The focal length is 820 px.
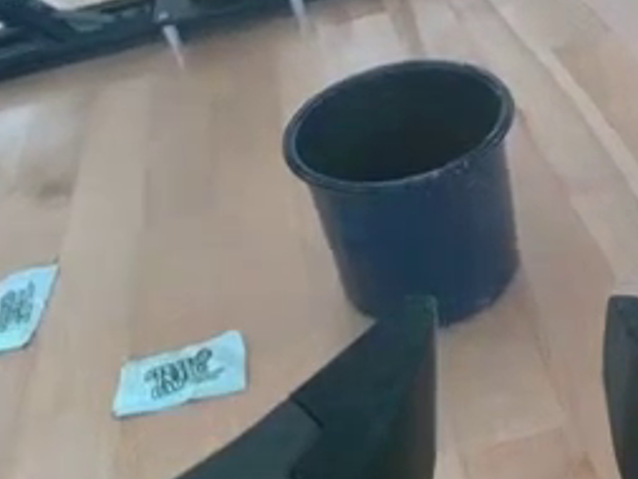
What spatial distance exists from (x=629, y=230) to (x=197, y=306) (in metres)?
0.222

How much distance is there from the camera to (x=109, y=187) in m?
0.548

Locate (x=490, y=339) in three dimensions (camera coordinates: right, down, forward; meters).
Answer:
(0.078, 0.045, 0.361)

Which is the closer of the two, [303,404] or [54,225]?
[303,404]

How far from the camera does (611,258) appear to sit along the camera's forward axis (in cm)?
37.9

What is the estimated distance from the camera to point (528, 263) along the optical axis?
392mm

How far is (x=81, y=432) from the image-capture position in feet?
1.264

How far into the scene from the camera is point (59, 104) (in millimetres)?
666

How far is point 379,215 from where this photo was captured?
1.086ft

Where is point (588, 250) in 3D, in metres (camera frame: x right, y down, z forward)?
(0.132, 0.006, 0.387)

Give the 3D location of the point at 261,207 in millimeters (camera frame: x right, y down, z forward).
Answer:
(-32, -19, 487)

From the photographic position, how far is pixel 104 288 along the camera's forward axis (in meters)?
0.465

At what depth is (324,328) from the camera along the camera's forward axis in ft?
1.296

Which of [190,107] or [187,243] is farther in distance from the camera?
[190,107]

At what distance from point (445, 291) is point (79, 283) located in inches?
8.61

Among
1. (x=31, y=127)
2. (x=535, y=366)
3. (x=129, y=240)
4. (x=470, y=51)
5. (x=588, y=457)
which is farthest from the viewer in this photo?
(x=31, y=127)

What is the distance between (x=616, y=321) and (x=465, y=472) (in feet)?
0.766

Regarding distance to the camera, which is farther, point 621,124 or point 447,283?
point 621,124

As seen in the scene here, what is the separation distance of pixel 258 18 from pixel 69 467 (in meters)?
0.442

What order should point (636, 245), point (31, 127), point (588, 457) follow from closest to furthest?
point (588, 457)
point (636, 245)
point (31, 127)

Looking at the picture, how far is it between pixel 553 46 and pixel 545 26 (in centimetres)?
3.2

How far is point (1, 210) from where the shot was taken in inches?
21.99

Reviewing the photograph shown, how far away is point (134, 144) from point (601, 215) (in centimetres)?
32.9
